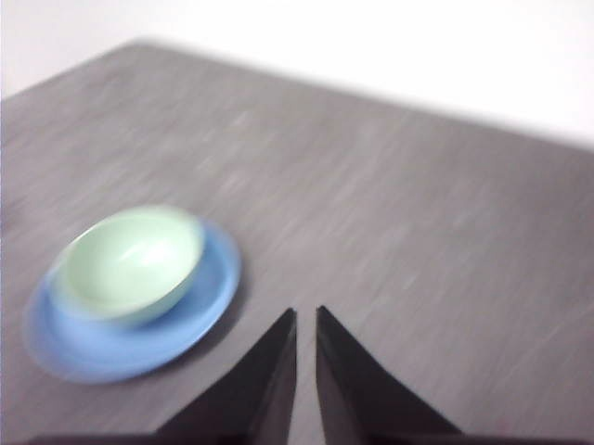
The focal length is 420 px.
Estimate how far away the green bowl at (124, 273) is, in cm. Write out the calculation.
Real size ≈ 13.5 cm
Opposite edges: (63, 251), (193, 274)
Size in the image = √((193 − 63)² + (274 − 251)²) = 132 px
Depth = focal length × real size ÷ size in the image = 420 × 13.5 ÷ 132 = 43.0 cm
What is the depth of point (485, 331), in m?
0.431
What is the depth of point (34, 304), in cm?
45.2
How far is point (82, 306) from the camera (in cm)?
39.0
